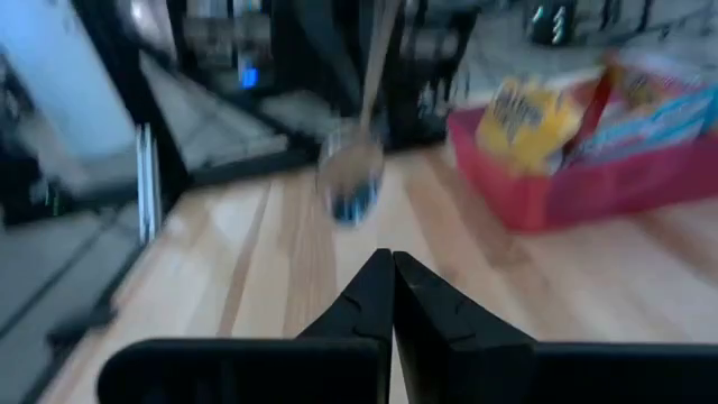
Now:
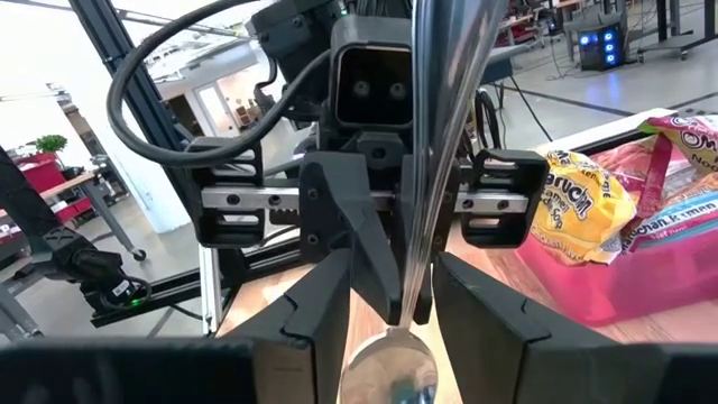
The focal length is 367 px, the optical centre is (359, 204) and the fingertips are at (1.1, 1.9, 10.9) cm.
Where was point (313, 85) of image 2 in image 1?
out of view
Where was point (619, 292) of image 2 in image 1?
[553, 204]
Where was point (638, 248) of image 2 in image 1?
[575, 165]
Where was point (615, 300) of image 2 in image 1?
[548, 211]
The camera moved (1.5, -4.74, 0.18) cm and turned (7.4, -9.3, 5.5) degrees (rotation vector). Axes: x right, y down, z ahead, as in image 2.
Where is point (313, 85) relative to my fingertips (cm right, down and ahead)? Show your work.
In image 1: out of view, so can't triangulate
Depth ≈ 22.4 cm
Right of the camera = (x - centre x) * depth / focal length = (313 - 359) * 22.4 / 367 = -2.8 cm
Down from the camera = (y - centre y) * depth / focal length = (85 - 204) * 22.4 / 367 = -7.3 cm
Offset = (right, down, depth) - fingertips = (-2.8, -7.3, 22.4) - (1.1, 1.9, 10.9) = (-3.9, -9.2, 11.5) cm
Between the fingers? no
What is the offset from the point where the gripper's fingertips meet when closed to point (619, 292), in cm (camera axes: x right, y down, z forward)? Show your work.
In image 1: (553, 204)
Lens distortion: small
With the camera's turn undone = (553, 204) rotated by (-7.4, 9.3, -5.5) degrees = (640, 230)
Parallax in y = 230 - 292 = -62 px
Pixels from centre = 230 - 204 = 26 px
Depth = (focal length * move down - pixels from centre * move ahead) / parallax = (367 * (-4.74) - 26 * 0.18) / (-62) = (-1739.58 - 4.68) / (-62) = -1744.26 / (-62) = 28.1 cm
Right of the camera ≈ 20.2 cm
Down from the camera ≈ 6.8 cm
Offset = (right, down, depth) - fingertips = (20.2, 6.8, 28.1) - (1.1, 1.9, 10.9) = (19.1, 4.9, 17.2) cm
Between the fingers? no
